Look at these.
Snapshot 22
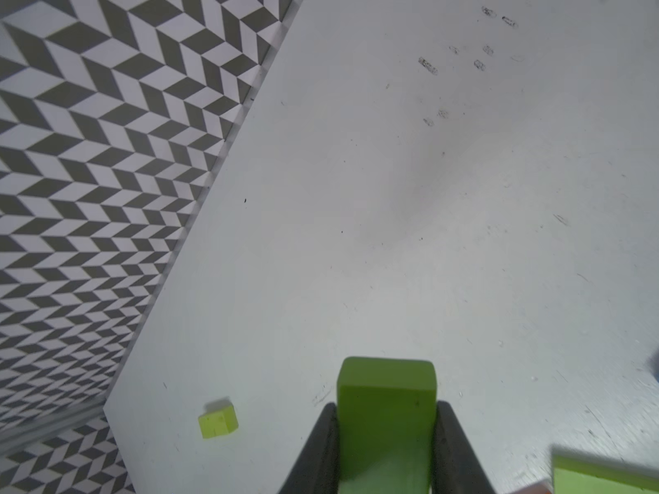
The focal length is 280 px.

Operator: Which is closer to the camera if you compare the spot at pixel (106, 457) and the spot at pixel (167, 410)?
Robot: The spot at pixel (167, 410).
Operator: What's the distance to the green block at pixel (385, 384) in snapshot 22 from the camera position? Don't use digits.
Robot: Three inches.
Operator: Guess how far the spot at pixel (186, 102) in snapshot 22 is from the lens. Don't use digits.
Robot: Thirteen inches.
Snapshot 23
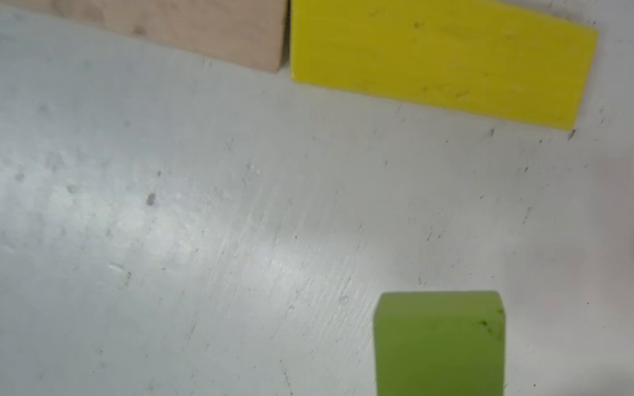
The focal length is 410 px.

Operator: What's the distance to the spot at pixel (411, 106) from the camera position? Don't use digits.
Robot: Five inches.
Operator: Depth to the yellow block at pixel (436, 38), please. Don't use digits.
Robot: Five inches.
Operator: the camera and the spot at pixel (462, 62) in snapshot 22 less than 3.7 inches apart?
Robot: No.
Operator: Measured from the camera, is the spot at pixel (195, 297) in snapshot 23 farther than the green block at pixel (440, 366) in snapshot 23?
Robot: Yes.
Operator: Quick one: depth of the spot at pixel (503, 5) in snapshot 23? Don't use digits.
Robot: Five inches.
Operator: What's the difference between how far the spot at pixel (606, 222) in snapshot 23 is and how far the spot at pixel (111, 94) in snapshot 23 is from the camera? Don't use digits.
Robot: One inch.
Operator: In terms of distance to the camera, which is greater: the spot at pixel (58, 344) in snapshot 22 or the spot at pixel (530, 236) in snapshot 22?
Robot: The spot at pixel (58, 344) in snapshot 22.
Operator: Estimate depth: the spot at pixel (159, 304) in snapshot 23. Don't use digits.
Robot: Six inches.
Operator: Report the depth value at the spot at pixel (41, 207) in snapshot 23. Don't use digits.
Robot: Five inches.
